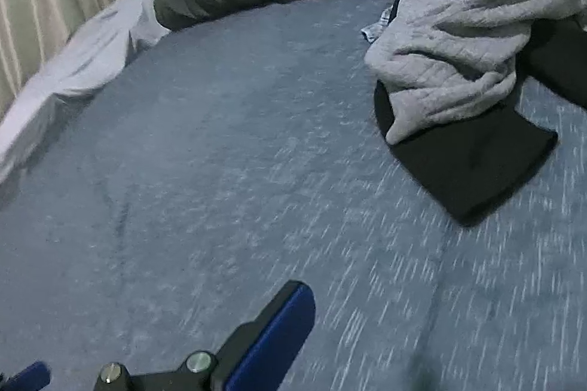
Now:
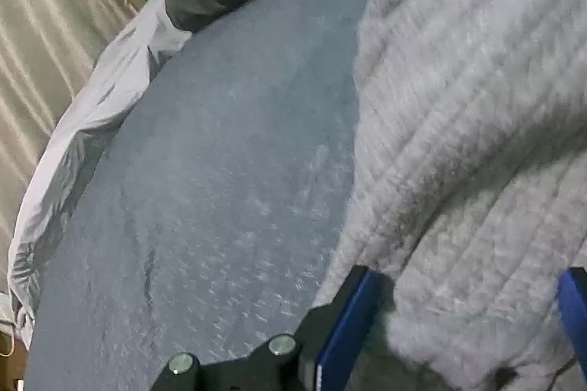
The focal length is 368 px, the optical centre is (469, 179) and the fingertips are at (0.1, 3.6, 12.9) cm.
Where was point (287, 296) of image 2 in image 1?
[256, 233]
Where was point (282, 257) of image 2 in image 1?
[255, 208]
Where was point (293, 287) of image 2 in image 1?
[262, 227]
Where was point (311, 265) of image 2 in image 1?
[278, 214]
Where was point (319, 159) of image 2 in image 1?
[290, 146]
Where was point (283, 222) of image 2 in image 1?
[257, 186]
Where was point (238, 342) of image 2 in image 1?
[210, 265]
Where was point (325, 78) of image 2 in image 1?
[299, 90]
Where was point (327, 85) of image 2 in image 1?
[301, 96]
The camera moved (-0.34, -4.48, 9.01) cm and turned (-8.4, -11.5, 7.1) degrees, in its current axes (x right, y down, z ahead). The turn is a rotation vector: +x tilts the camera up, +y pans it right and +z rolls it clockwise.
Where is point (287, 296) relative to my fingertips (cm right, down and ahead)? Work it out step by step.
Same point in image 1: (256, 233)
Lens distortion: large, but it has little effect on this depth
Without the rotation = (256, 233) rotated by (8.4, 11.5, -7.1) degrees = (352, 195)
Parallax in y = 195 - 296 = -101 px
Pixels from centre = 195 - 179 = 16 px
Depth = (focal length · move down - pixels from centre · move ahead) / parallax = (368 · (-4.48) - 16 · 9.01) / (-101) = (-1648.64 - 144.16) / (-101) = -1792.8 / (-101) = 17.8 cm
Right of the camera ≈ -10.1 cm
Down from the camera ≈ 6.4 cm
Offset = (right, down, depth) - fingertips = (-10.1, 6.4, 17.8) - (0.1, 3.6, 12.9) = (-10.2, 2.8, 4.9) cm
Between the fingers? no
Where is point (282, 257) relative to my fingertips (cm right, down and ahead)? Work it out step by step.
Same point in image 1: (255, 208)
Lens distortion: large, but it has little effect on this depth
Without the rotation = (255, 208) rotated by (8.4, 11.5, -7.1) degrees = (347, 173)
Parallax in y = 173 - 257 = -84 px
Pixels from centre = 173 - 179 = -6 px
Depth = (focal length · move down - pixels from centre · move ahead) / parallax = (368 · (-4.48) - (-6) · 9.01) / (-84) = (-1648.64 - (-54.06)) / (-84) = -1594.58 / (-84) = 19.0 cm
Right of the camera ≈ -10.8 cm
Down from the camera ≈ 4.5 cm
Offset = (right, down, depth) - fingertips = (-10.8, 4.5, 19.0) - (0.1, 3.6, 12.9) = (-10.9, 0.9, 6.1) cm
Between the fingers? no
